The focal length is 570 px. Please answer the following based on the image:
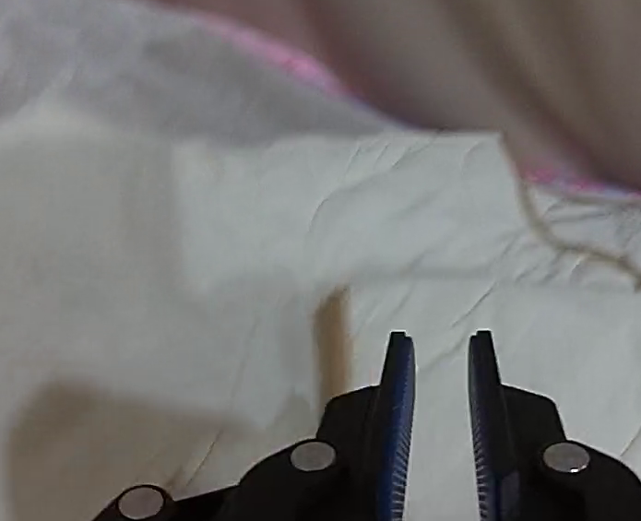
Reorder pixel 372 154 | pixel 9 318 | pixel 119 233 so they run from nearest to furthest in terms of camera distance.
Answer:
pixel 9 318 → pixel 119 233 → pixel 372 154

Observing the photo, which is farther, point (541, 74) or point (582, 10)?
point (541, 74)

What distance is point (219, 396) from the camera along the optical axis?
23.1 centimetres

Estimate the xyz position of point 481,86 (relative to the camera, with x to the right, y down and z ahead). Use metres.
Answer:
(0.092, -0.101, 0.311)

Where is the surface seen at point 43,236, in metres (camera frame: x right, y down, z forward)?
(-0.131, -0.008, 0.245)

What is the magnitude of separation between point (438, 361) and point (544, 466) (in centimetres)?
17.3

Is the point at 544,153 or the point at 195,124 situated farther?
the point at 544,153

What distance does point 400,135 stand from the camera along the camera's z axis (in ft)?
1.01

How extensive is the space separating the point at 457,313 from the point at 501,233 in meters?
0.06

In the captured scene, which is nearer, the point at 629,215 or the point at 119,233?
the point at 119,233

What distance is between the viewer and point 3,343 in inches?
8.56

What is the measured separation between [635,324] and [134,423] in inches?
9.70

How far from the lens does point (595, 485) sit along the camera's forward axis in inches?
2.83

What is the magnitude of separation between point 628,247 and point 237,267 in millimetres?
225

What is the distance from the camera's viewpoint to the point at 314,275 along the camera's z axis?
0.27 m

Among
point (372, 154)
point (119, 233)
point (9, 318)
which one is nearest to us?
point (9, 318)

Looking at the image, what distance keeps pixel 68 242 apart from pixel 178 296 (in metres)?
0.06

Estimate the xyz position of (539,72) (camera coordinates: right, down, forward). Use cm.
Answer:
(12.2, -10.7, 29.4)

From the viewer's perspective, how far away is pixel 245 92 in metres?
0.30

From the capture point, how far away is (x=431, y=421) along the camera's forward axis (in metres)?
0.24

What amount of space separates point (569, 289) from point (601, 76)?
12.4 cm

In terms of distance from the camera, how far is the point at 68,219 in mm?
252

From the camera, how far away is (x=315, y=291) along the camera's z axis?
26.9 cm
